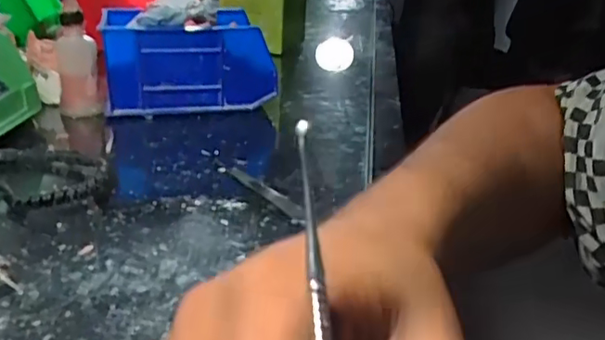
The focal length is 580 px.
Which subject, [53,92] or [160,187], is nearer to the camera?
[160,187]

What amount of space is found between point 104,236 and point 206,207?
72mm

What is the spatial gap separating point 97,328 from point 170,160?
0.695 feet

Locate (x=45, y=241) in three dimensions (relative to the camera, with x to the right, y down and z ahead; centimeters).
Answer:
(-16.1, 4.5, 36.3)

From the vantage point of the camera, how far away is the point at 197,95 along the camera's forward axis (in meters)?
0.579

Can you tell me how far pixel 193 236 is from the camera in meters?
0.377

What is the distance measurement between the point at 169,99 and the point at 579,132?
0.382 metres

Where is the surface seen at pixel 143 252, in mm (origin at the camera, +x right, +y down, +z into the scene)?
(-98, 51, 356)

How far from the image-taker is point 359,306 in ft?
0.452

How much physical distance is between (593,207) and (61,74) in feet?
1.587

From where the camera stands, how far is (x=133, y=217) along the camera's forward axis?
0.394 meters

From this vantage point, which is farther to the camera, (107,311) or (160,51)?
(160,51)

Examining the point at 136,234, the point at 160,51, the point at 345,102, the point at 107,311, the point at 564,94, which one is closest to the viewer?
the point at 107,311

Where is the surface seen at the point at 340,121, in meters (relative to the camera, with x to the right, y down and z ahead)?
(0.038, -0.048, 0.581)

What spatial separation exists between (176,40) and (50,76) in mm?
134

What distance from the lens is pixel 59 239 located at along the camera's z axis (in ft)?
1.194

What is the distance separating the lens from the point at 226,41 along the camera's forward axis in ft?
1.868

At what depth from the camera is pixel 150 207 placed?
15.98 inches

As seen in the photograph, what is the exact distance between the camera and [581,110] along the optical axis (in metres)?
0.324

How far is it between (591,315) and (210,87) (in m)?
1.268

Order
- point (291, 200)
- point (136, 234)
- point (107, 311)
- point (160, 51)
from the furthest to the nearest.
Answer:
point (160, 51) → point (291, 200) → point (136, 234) → point (107, 311)

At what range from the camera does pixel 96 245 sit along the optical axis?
36.0 cm

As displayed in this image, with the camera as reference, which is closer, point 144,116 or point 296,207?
point 296,207
